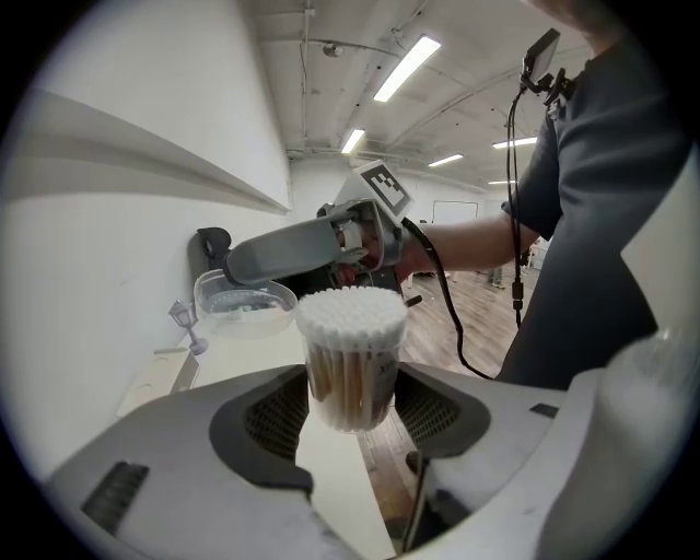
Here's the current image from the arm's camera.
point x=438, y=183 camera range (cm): 517.2
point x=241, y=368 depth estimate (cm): 39.0
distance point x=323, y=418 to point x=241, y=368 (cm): 45.0
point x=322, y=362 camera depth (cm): 8.0
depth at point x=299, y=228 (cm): 9.8
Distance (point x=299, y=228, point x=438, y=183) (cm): 694.0
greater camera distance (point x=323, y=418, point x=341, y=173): point x=341, y=173
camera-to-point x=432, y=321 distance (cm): 186.0
